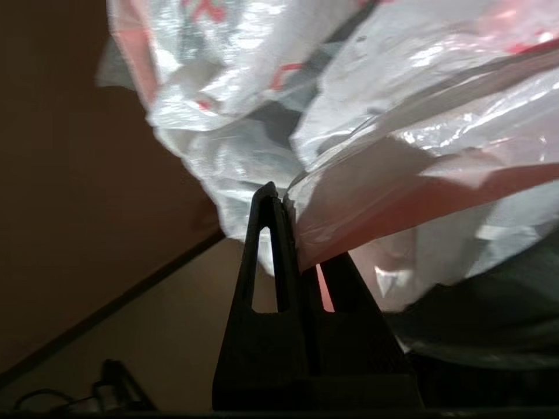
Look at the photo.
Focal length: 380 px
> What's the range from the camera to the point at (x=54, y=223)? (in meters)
Roughly 0.605 meters.
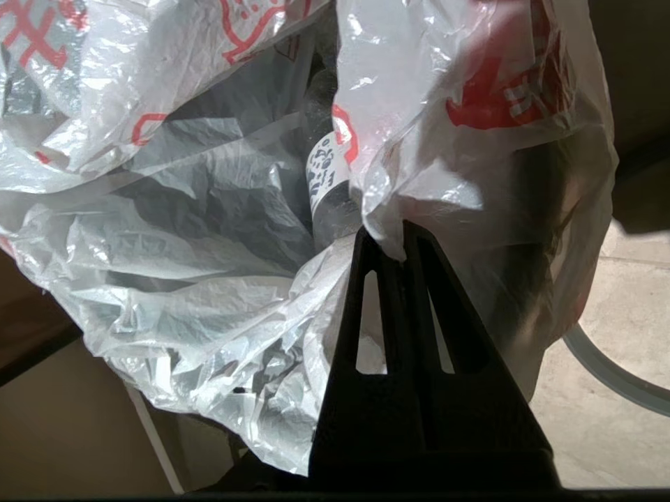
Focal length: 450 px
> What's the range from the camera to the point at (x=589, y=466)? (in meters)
Roughly 0.457 meters.
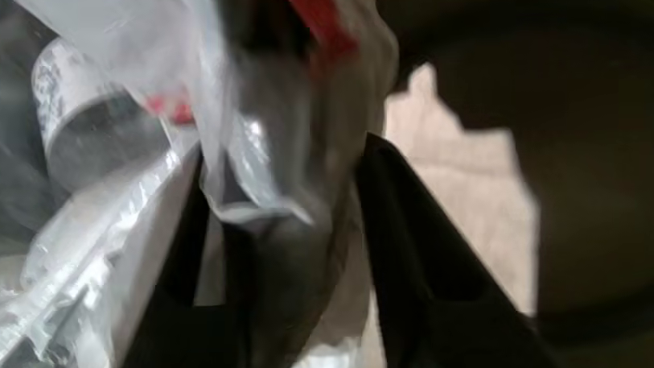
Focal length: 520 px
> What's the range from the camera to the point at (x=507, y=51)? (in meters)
Roughly 0.333 meters.
